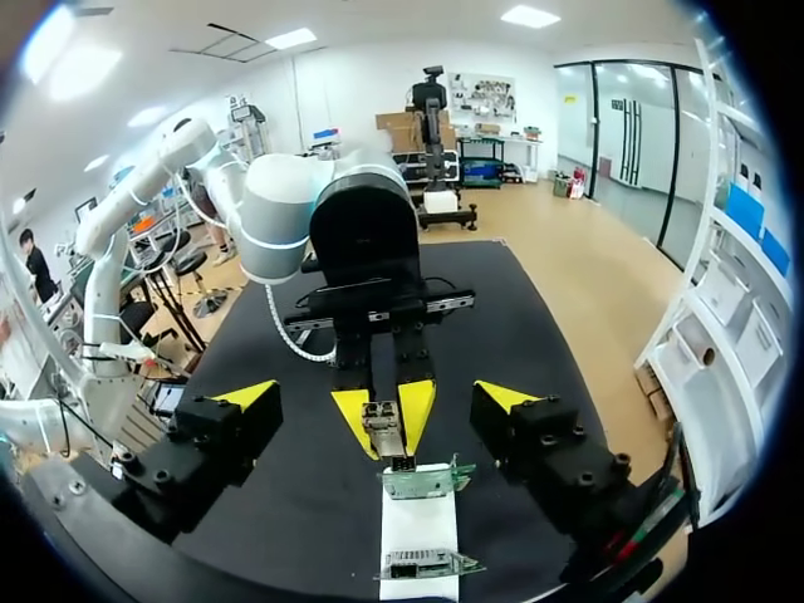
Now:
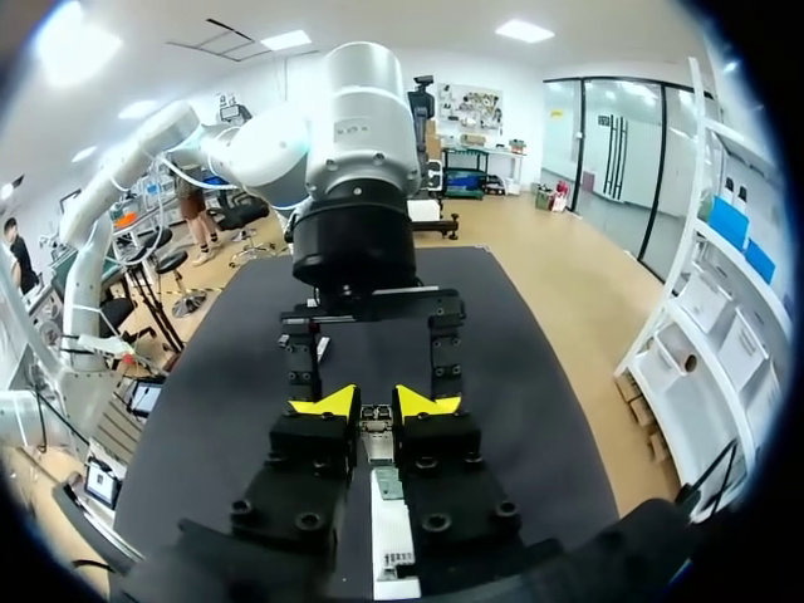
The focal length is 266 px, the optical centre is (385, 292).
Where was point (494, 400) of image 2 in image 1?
hidden
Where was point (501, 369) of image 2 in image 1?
[516, 368]
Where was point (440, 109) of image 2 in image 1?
[452, 99]
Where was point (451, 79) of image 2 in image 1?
[461, 68]
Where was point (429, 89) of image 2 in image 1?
[439, 80]
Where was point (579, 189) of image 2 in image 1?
[596, 175]
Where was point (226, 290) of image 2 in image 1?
[246, 290]
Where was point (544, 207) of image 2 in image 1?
[562, 195]
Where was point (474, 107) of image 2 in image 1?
[486, 95]
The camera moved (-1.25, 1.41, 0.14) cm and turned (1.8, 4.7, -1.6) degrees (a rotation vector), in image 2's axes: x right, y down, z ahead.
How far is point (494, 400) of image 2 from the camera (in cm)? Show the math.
Same point in image 1: hidden, so can't triangulate
Depth ≈ 31.8 cm
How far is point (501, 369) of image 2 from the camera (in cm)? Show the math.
Same point in image 1: (516, 368)
Lens distortion: too large to triangulate
Depth ≈ 35.7 cm
